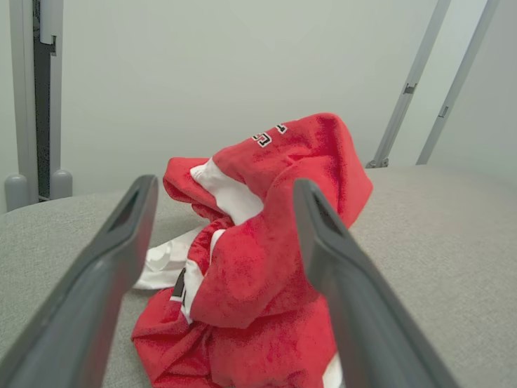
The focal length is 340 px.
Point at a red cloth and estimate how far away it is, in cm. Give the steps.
Pixel: (256, 346)
Edges: (226, 387), (279, 125)
Apparent size = √((279 − 226)² + (387 − 125)²) = 267 px
Physical size ≈ 16.1 cm
Depth = focal length × physical size / apparent size = 340 × 16.1 / 267 = 20.5 cm
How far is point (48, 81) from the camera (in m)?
0.597
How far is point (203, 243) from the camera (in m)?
0.237
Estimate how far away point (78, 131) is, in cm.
66.3
